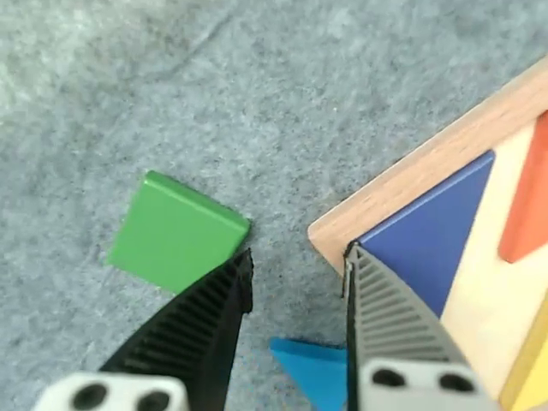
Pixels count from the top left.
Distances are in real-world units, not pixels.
Prompt: Now find how far pixel x=62, y=61 is from pixel x=219, y=13. A rough figure will do. Answer in a sentence.
Response: The distance is about 5cm.

Prompt: Which has the larger depth value, pixel x=219, y=13 or pixel x=115, y=267? Tell me briefly.
Response: Pixel x=115, y=267, by depth.

Prompt: Is it pixel x=383, y=305 or pixel x=286, y=333 that's farther from the camera? Answer in a sentence.
Response: Pixel x=286, y=333 lies farther out.

Prompt: Distance of pixel x=431, y=157 from the lens? A rough figure will do. Tell me briefly.
Response: Estimated at 11cm.

Prompt: Depth reading at pixel x=97, y=258? A rough figure will do. Answer in a sentence.
Response: Pixel x=97, y=258 sits about 14cm away.

Prompt: How far are pixel x=383, y=305 and pixel x=115, y=267 from each other? A rough figure will do. Tell me briefly.
Response: Best guess: 9cm.

Prompt: Tell me how far into the scene pixel x=62, y=61 sits, measured from the camera. A rough figure will do. Tell me briefly.
Response: About 11cm.

